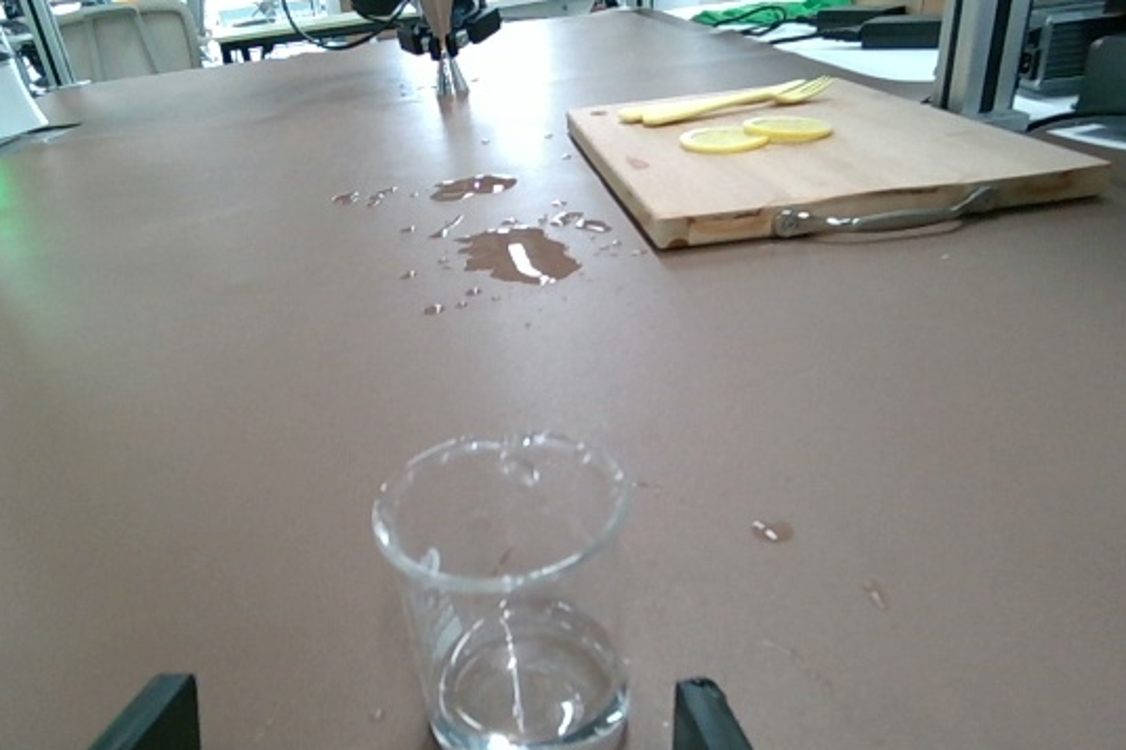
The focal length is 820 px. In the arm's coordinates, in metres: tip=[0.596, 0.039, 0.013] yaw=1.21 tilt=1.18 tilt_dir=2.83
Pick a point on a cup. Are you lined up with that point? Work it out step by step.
Cup: pixel (498, 528)
Going straight down, the gripper lands at: (454, 744)
Offset right in the image ≈ 0.010 m
Offset up in the image ≈ 0.075 m
Image right, in the arm's axes = (cos(yaw), sin(yaw)) = (cos(1.21), sin(1.21)) = (0.353, 0.936)
Image up, in the arm's axes = (-sin(yaw), cos(yaw)) = (-0.936, 0.353)
Move = offset right × image right + offset up × image up = 0.010 × (0.353, 0.936) + 0.075 × (-0.936, 0.353) = (-0.067, 0.036) m
Goal = tip + move = (0.596, 0.039) + (-0.067, 0.036) = (0.529, 0.075) m
Length of the move = √((-0.067)² + 0.036²) = 0.076 m
Lined up (within 0.02 m)? 0.076 ≥ 0.02, so no
